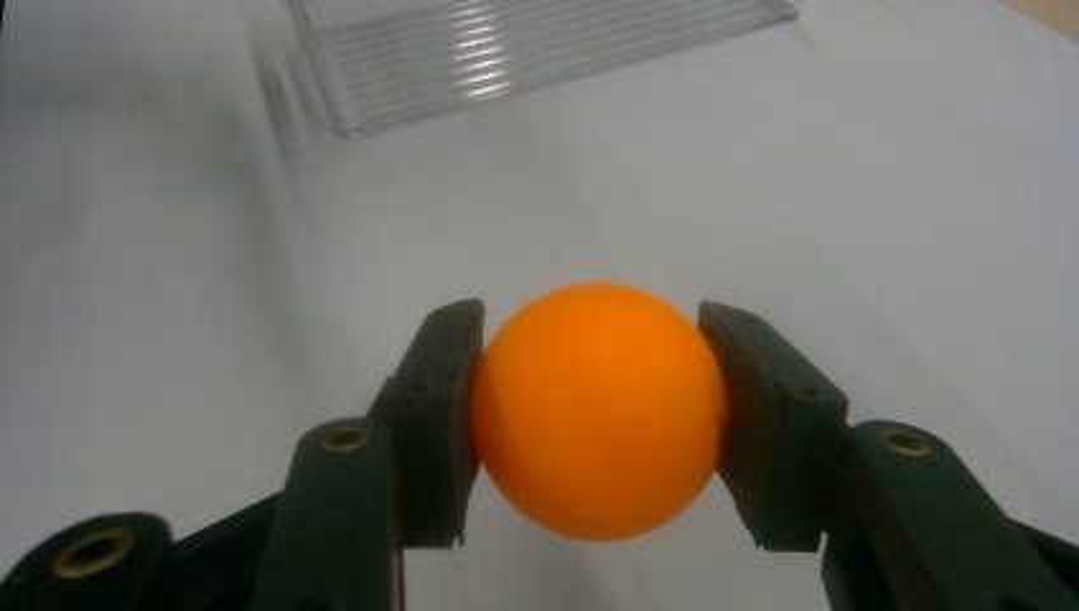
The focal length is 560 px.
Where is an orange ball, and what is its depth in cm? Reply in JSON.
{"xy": [596, 388], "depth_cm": 6.3}
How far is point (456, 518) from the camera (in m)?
0.070
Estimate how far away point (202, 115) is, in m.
0.252
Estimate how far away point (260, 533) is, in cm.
6.3
